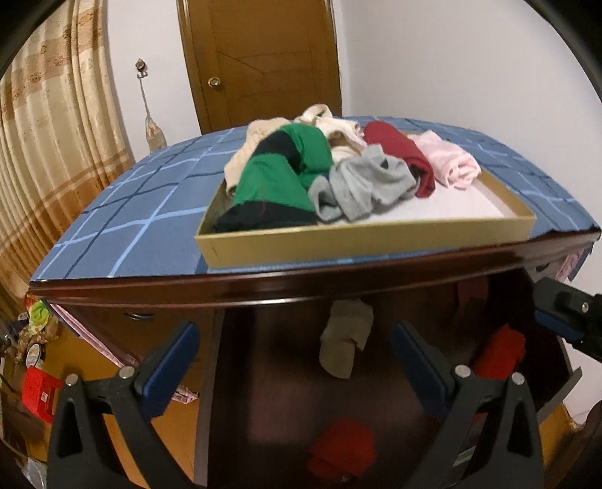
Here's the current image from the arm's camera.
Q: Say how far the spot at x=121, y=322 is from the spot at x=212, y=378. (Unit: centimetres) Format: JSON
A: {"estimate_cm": 27.5}
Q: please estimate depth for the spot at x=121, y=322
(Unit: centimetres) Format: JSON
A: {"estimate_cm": 31.2}
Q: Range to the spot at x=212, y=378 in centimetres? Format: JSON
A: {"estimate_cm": 17.0}
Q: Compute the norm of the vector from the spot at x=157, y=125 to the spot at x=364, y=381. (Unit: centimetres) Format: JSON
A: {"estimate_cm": 140.5}
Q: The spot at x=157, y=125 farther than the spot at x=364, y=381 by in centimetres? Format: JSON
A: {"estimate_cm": 72.7}
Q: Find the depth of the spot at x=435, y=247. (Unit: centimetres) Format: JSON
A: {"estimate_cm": 15.1}
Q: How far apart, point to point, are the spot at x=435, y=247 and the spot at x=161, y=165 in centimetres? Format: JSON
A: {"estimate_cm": 51.3}
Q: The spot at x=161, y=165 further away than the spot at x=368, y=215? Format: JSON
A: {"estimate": true}
